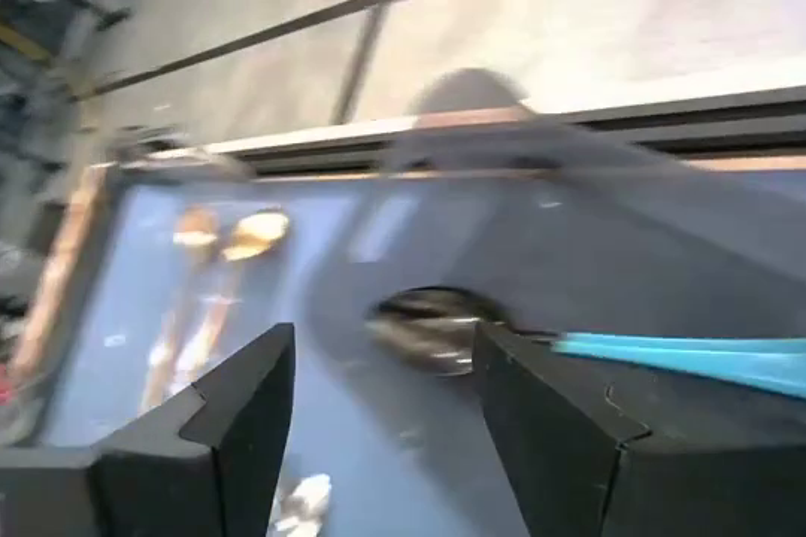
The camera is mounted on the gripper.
please estimate depth for the gold spoon near (260,230)
38.3 centimetres.

Which direction along the image's vertical axis must the gripper shift to point at the light-blue handle near (791,373)?
Down.

Along the approach direction, how far is the light-blue handle near (791,373) past the fingertips?
4.2 centimetres.

Work out how far left or right the gold spoon near (260,230) is from the claw.
Left 8.1 centimetres.

For alignment with the light-blue handle near (791,373), what lateral step should the arm take?
Right 13.7 centimetres.

